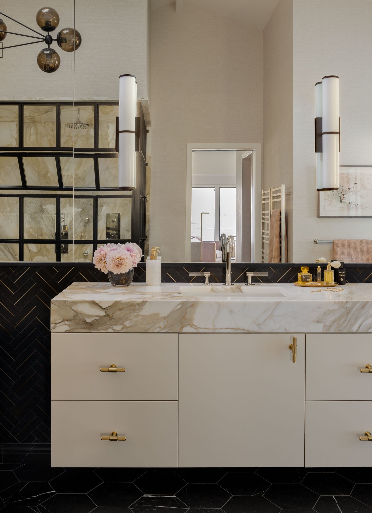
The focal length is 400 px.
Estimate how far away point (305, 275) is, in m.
2.06
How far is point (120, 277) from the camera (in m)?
1.95
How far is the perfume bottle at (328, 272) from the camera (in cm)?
203.9
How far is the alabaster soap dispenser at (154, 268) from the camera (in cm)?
200.4
